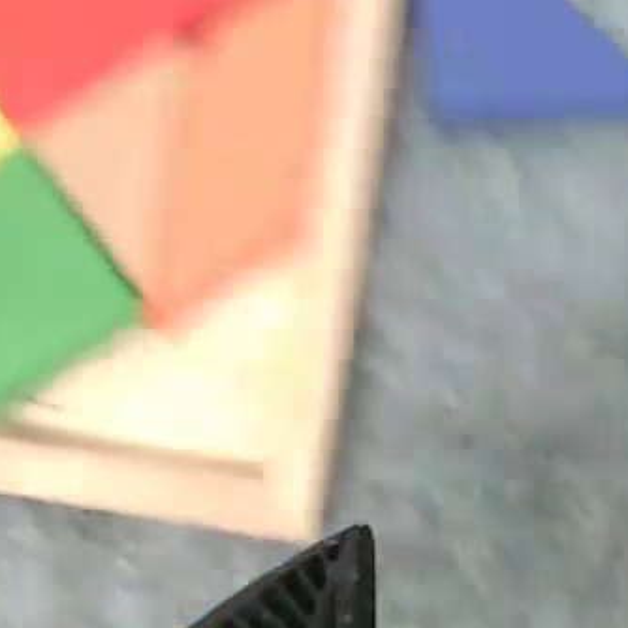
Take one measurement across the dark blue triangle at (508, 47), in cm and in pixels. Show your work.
Actual size ≈ 4.3 cm
Edge pixels: (414, 47), (623, 47)
Size in pixels = 623 - 414 = 209 px
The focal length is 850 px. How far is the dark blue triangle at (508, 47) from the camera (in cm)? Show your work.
Distance from the camera = focal length * actual size / size in pixels = 850 * 4.3 / 209 = 17.5 cm
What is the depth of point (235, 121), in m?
0.177
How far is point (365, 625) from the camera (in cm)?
12.0
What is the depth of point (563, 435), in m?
0.183
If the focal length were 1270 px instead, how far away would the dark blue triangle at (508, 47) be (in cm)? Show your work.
Distance from the camera = focal length * actual size / size in pixels = 1270 * 4.3 / 209 = 26.1 cm
